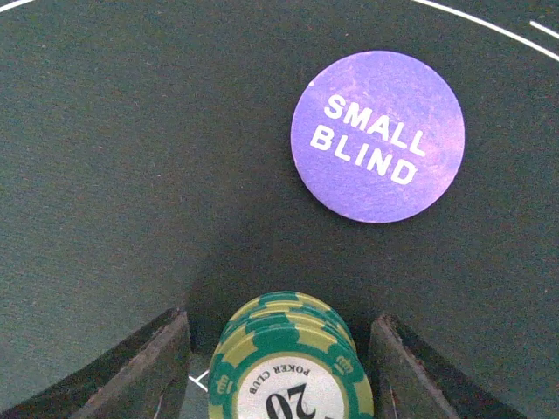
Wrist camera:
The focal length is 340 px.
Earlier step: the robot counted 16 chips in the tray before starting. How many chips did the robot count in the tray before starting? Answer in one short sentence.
The robot counted 16 chips in the tray.

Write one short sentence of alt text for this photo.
A gripper is at a stack of green-edged poker chips, with a purple disc lying nearby on a dark table.

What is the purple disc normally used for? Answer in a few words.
Marking a poker player's blind position

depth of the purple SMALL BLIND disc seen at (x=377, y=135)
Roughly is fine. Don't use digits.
nine centimetres

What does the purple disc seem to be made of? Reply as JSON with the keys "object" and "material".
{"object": "purple disc", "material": "plastic"}

